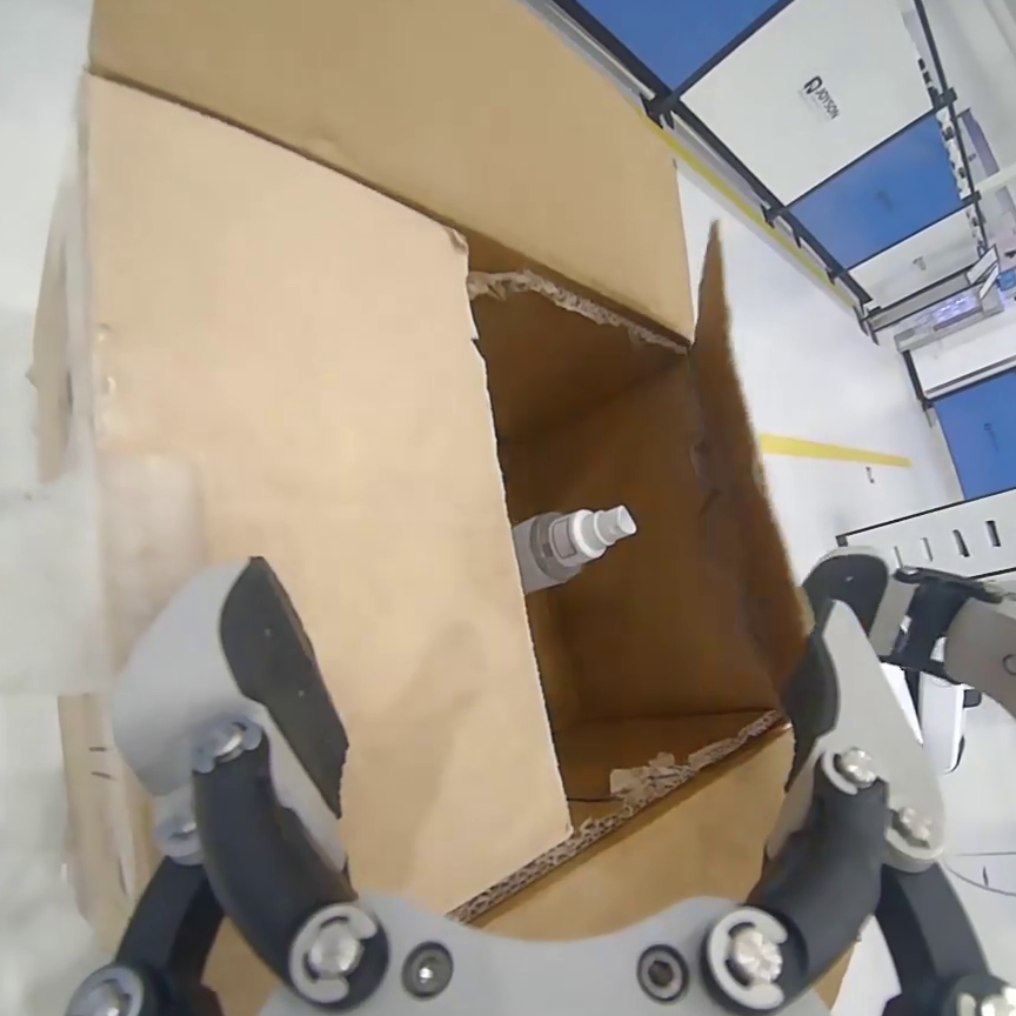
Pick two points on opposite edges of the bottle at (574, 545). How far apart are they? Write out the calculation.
Real span ≈ 2.9 cm
Edges: (564, 512), (582, 567)
Span in the image = √((582 - 564)² + (567 - 512)²) = 58 px
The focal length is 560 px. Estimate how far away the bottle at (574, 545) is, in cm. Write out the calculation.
Depth = focal length × real span / span in the image = 560 × 2.9 / 58 = 28.0 cm
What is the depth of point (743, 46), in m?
2.26
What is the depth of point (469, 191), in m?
0.21
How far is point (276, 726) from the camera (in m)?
0.09
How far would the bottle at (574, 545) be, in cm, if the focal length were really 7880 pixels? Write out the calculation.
Depth = focal length × real span / span in the image = 7880 × 2.9 / 58 = 394.0 cm
